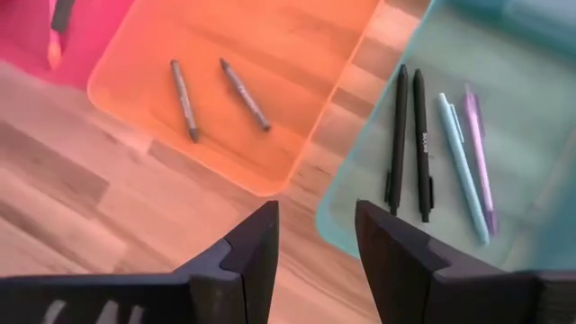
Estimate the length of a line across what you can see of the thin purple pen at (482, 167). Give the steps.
Physical size ≈ 14.2 cm
Opposite edges: (468, 86), (494, 234)
Size in the image = sqrt((494 - 468)^2 + (234 - 86)^2) = 150 px
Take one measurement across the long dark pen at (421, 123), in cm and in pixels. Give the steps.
Physical size ≈ 14.4 cm
Opposite edges: (419, 70), (427, 221)
Size in the image = sqrt((427 - 419)^2 + (221 - 70)^2) = 151 px
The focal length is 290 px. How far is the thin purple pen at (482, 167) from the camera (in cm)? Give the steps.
Distance = focal length * physical size / size in the image = 290 * 14.2 / 150 = 27.5 cm
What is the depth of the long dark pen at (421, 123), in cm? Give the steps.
Distance = focal length * physical size / size in the image = 290 * 14.4 / 151 = 27.7 cm
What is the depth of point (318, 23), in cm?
29.9
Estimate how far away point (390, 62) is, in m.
0.29
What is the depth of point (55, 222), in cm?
30.1
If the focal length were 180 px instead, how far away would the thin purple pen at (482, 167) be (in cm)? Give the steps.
Distance = focal length * physical size / size in the image = 180 * 14.2 / 150 = 17.0 cm
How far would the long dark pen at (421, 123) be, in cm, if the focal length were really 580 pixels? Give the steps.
Distance = focal length * physical size / size in the image = 580 * 14.4 / 151 = 55.3 cm
